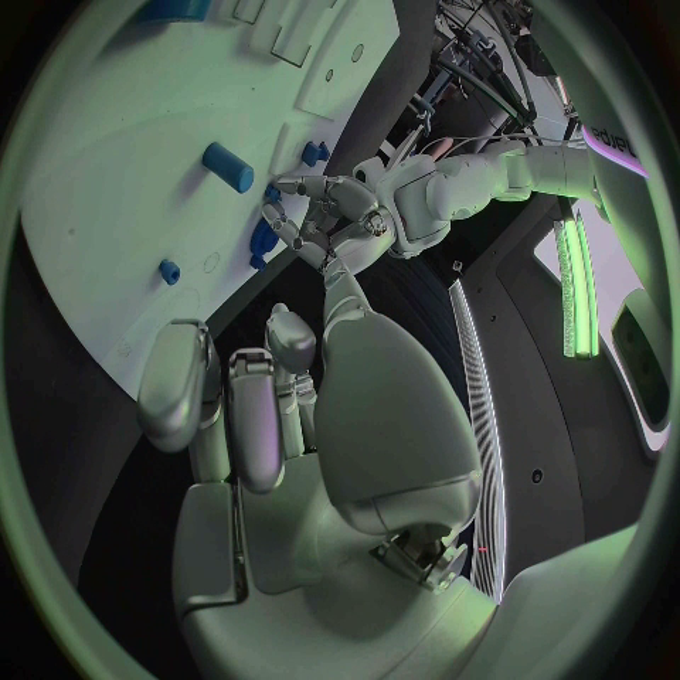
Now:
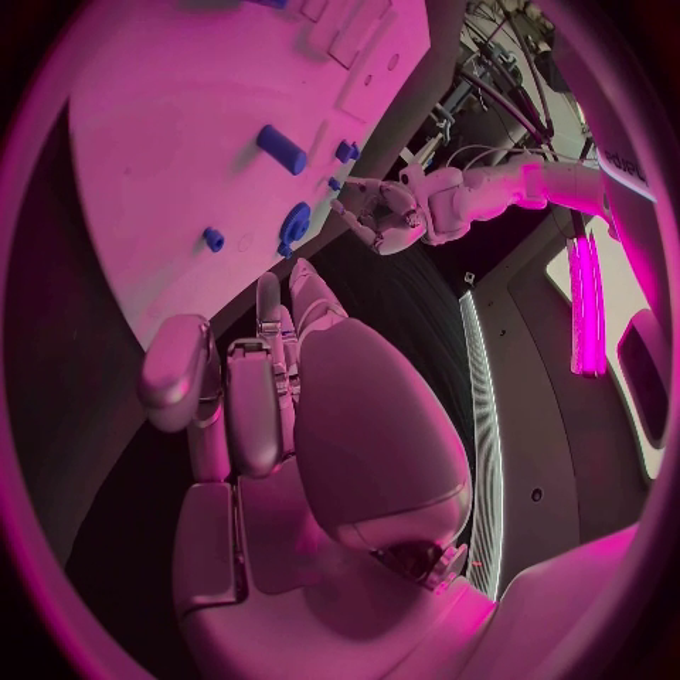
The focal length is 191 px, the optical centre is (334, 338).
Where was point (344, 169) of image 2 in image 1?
[313, 172]
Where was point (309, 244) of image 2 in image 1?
[283, 254]
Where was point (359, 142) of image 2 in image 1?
[328, 142]
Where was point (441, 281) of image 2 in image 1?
[429, 272]
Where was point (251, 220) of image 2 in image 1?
[213, 241]
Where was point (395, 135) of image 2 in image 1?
[372, 129]
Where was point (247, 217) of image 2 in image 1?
[207, 240]
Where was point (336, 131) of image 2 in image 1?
[299, 133]
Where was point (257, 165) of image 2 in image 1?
[204, 187]
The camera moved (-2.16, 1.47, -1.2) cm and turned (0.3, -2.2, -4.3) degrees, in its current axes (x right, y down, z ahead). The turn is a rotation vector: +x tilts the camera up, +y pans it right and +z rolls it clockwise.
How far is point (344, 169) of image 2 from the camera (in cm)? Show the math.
In image 1: (313, 172)
Lens distortion: too large to triangulate
Depth by eye ≈ 30.1 cm
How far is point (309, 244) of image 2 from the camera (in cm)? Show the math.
In image 1: (283, 254)
Lens distortion: too large to triangulate
Depth by eye ≈ 46.7 cm
